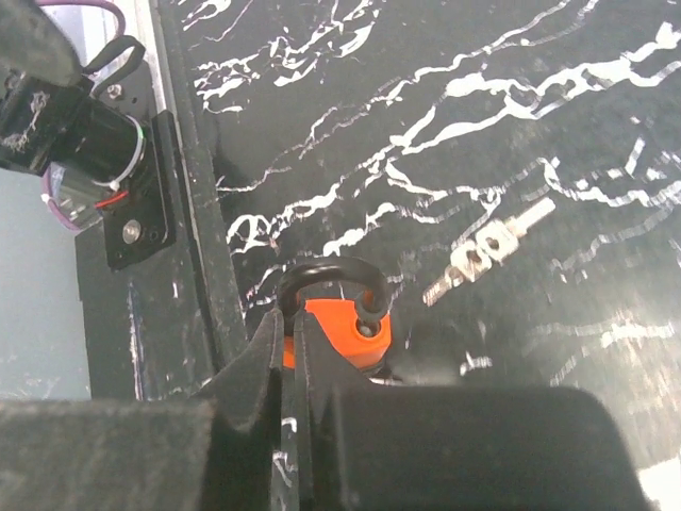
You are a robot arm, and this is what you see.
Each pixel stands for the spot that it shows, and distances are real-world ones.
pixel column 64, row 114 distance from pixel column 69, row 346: 19.5cm
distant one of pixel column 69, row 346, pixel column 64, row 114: pixel column 69, row 346
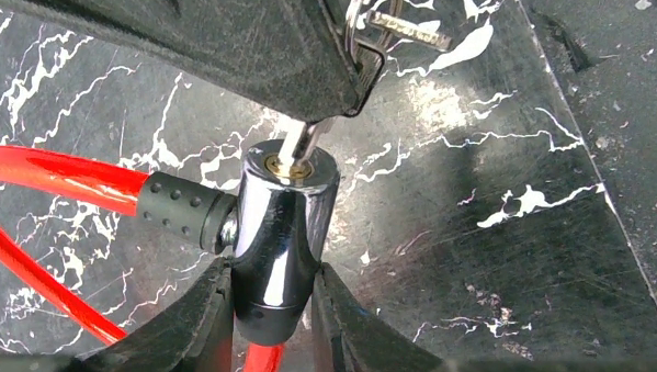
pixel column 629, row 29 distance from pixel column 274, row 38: 14.7cm
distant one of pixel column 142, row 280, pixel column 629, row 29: pixel column 142, row 280
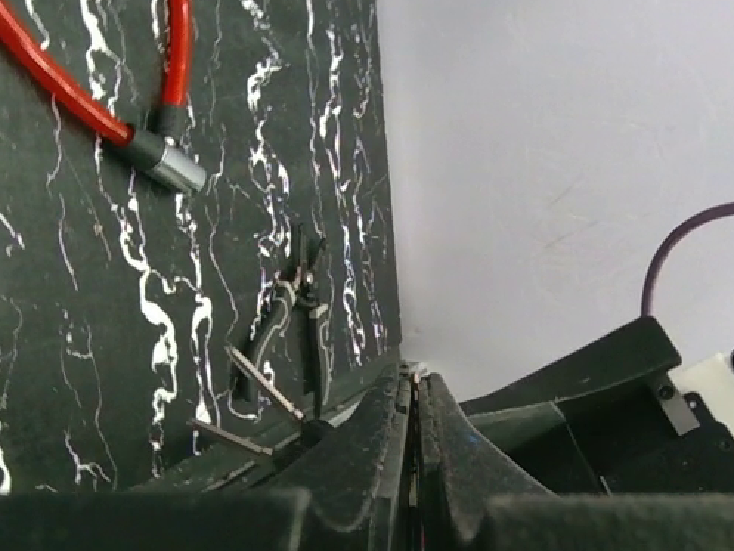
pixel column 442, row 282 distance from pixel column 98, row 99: 46.9cm
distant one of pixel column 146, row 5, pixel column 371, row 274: pixel column 371, row 274
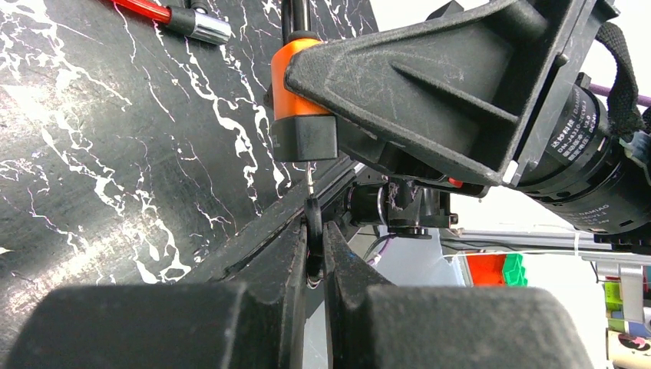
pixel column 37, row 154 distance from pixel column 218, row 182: 14.7cm
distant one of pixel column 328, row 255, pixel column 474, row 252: pixel column 474, row 252
